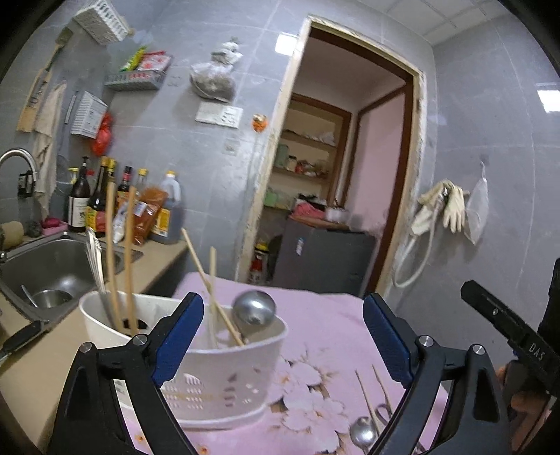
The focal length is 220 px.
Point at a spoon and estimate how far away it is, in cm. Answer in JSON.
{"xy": [253, 310], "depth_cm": 19.5}
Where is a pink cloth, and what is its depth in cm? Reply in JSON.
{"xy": [329, 343], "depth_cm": 36.1}
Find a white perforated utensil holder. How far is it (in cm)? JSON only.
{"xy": [218, 389], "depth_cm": 13.9}
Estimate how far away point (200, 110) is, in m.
0.676
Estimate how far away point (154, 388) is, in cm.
4.5
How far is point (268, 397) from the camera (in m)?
0.215
